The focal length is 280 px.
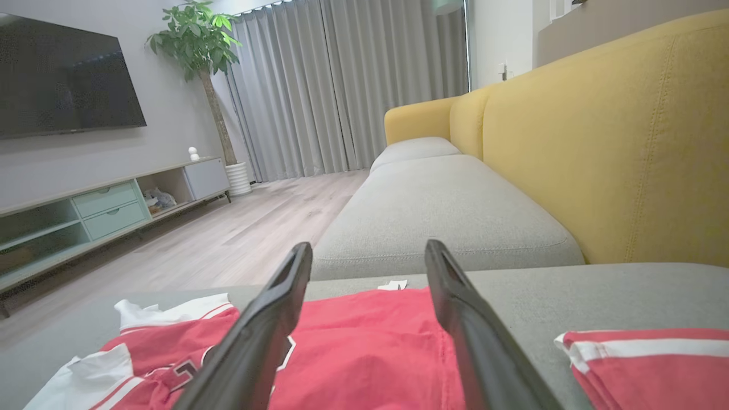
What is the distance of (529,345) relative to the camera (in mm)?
245

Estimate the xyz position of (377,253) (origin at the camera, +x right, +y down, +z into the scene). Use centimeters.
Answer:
(2.7, 5.3, 57.1)

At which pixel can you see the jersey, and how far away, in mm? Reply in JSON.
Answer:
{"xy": [364, 348], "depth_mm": 223}

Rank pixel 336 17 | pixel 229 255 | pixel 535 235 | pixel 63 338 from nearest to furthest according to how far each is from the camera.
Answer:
pixel 63 338, pixel 535 235, pixel 229 255, pixel 336 17

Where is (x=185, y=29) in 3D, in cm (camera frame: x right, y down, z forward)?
(-168.6, -186.1, 255.0)

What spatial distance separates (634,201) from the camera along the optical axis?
1.420 ft

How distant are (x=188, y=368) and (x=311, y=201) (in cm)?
230.0

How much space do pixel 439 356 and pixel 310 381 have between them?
0.111 m

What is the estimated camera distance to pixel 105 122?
2.034 metres

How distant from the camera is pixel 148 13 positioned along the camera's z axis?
2.526 metres

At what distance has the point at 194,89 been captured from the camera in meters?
3.045

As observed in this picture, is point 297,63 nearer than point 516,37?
No

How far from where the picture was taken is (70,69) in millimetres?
1808

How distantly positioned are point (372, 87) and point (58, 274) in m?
3.319

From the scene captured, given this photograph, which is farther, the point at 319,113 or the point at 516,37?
the point at 319,113

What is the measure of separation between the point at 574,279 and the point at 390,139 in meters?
2.611

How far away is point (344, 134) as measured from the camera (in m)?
3.595

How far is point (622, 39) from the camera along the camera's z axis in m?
0.503
